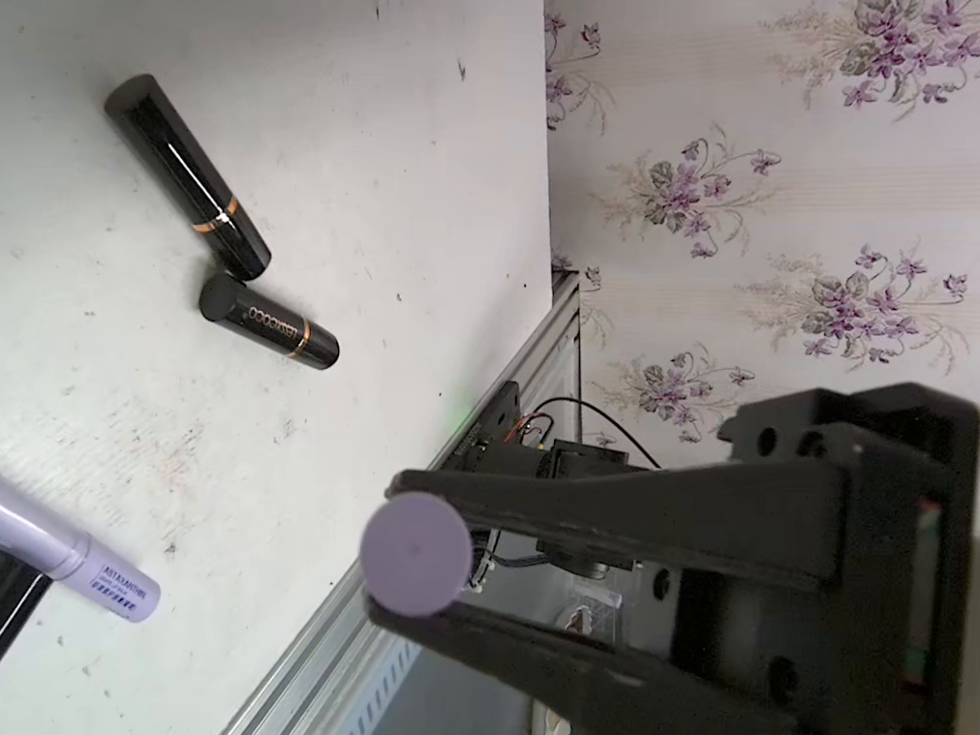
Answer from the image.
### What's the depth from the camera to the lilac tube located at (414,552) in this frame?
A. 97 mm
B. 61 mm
A.

